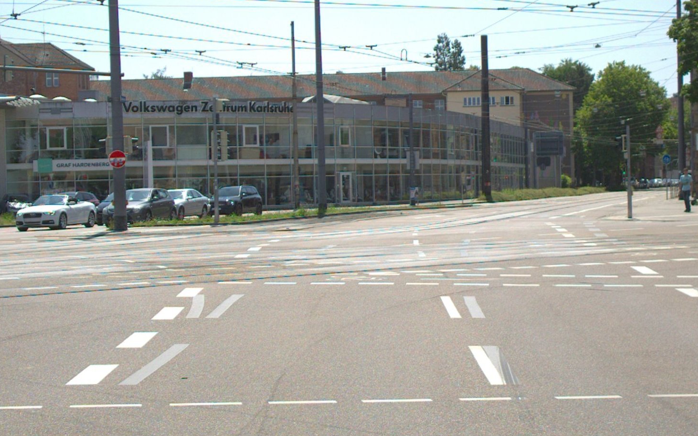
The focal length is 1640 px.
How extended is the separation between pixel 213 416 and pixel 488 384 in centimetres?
276

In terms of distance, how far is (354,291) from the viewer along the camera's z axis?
22611mm

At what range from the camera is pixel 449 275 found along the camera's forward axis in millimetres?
25595

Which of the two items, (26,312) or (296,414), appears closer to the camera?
(296,414)

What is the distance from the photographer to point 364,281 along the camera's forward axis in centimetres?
2436

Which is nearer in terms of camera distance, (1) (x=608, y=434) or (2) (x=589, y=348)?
(1) (x=608, y=434)

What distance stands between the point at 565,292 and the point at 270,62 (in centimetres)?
3455

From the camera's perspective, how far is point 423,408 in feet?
38.0

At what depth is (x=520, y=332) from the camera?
17.4 metres

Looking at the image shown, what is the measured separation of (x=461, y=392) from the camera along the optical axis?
40.9 feet

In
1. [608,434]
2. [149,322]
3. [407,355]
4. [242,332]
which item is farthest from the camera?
[149,322]

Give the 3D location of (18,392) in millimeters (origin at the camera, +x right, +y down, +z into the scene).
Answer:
(-2531, 1331, 12508)

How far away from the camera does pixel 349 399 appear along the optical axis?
1208cm

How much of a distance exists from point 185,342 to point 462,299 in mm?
5951

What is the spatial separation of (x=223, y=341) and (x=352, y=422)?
5607mm

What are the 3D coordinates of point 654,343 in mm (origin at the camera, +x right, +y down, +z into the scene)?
(3017, 1236, 16214)

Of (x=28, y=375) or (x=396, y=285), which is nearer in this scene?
(x=28, y=375)

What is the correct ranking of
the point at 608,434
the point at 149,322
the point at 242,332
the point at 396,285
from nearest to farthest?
1. the point at 608,434
2. the point at 242,332
3. the point at 149,322
4. the point at 396,285

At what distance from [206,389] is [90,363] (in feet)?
6.96

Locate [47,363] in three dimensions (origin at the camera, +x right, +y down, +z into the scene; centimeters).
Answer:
(-269, 129, 1458)

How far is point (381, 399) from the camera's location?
12.2 meters

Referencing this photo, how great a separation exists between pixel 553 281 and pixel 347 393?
1227cm

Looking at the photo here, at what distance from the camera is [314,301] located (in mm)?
20979
